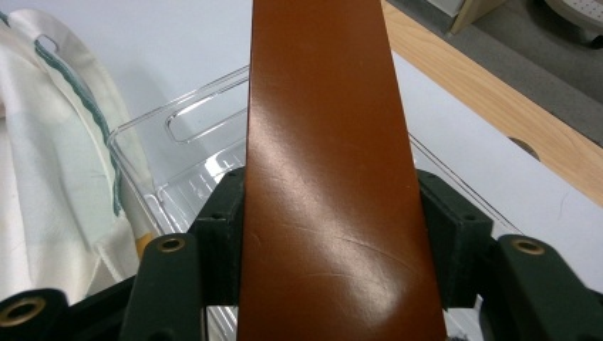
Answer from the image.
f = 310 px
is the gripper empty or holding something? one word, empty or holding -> holding
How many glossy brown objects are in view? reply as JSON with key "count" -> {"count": 1}
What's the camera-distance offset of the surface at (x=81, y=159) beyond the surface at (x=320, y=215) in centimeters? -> 12.8
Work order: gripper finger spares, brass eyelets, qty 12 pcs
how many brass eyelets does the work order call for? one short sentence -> The work order calls for 12 pcs.
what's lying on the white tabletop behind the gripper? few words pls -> clear plastic tray, white cloth with green trim
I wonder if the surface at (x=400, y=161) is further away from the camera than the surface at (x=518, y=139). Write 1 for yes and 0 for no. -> 0
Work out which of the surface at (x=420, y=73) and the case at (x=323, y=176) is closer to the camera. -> case at (x=323, y=176)
